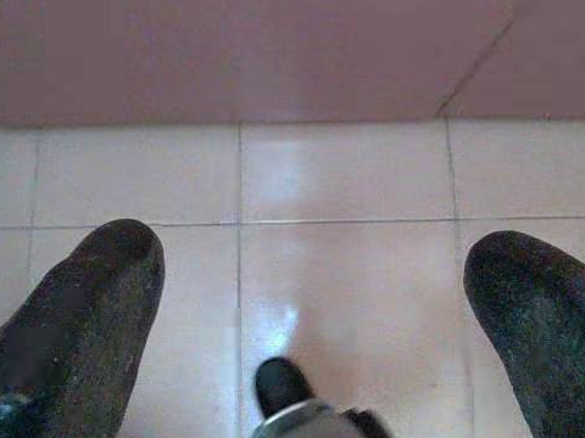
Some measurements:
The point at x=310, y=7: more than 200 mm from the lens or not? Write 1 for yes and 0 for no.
1
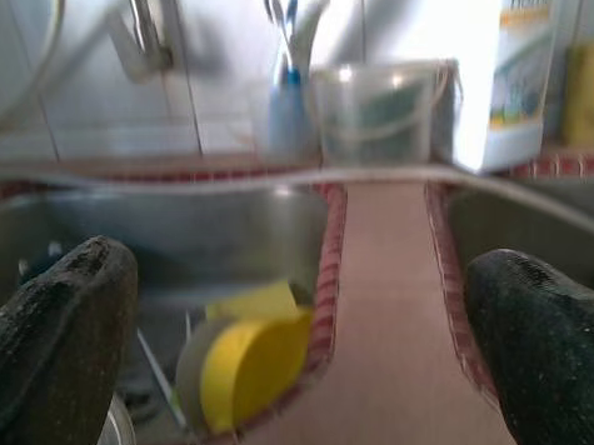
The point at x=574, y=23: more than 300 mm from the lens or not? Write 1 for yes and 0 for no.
1
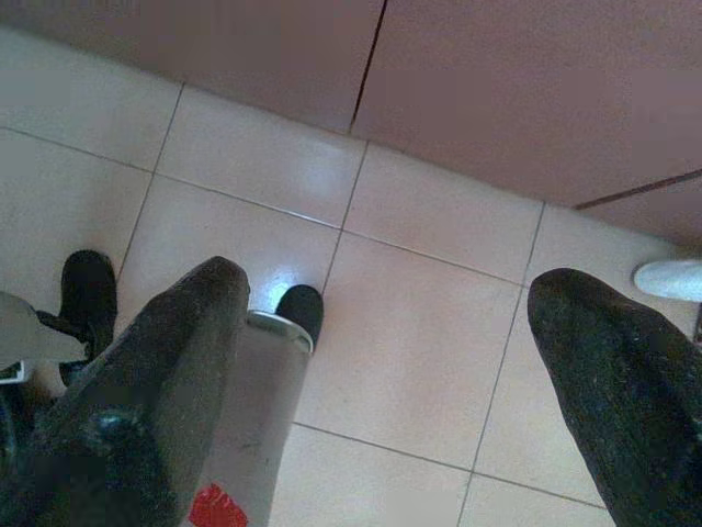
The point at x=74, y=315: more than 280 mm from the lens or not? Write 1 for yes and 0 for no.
1
